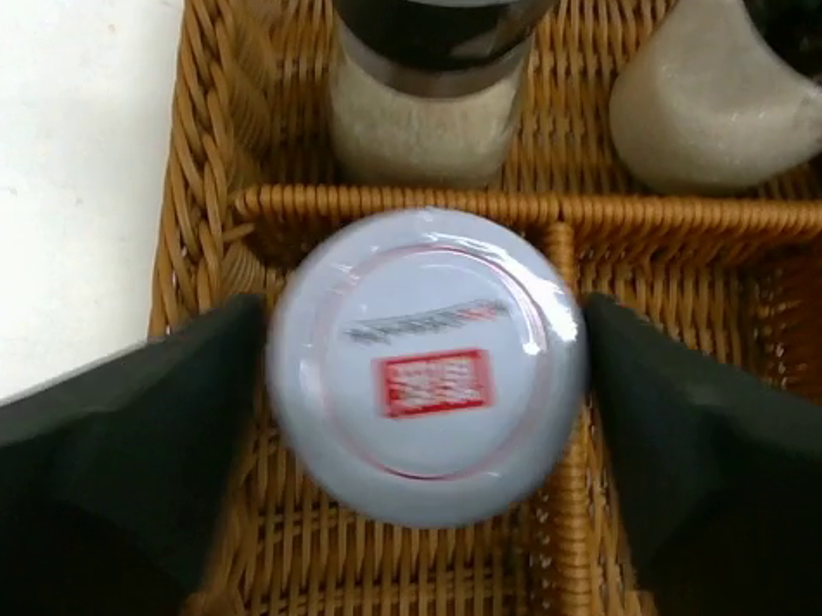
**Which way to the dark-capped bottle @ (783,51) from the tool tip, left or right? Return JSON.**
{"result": "right"}

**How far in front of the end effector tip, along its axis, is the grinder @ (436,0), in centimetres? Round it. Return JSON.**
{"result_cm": 2}

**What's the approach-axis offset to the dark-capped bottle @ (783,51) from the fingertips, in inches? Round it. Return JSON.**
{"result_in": 2}

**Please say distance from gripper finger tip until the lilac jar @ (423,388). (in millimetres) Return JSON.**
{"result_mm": 25}

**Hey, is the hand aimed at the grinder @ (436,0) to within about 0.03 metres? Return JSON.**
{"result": false}

